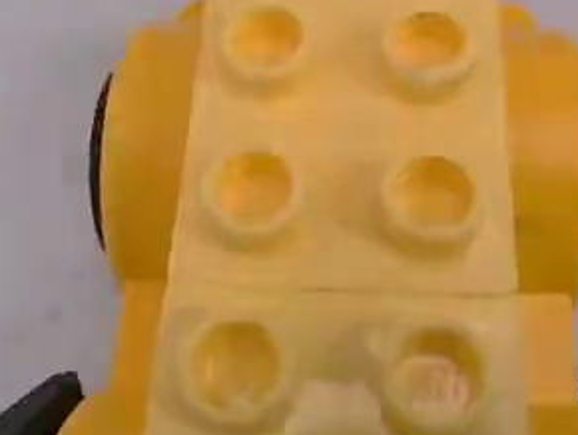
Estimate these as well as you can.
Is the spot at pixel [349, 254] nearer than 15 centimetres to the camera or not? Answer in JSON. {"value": true}
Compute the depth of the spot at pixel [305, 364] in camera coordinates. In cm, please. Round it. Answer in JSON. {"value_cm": 7}
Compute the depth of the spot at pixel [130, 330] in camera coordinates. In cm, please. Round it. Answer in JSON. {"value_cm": 9}
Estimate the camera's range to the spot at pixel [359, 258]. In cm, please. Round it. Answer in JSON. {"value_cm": 7}
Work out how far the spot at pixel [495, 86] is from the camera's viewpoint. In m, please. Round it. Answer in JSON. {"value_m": 0.08}
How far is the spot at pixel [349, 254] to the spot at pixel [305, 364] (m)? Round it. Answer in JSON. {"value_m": 0.01}
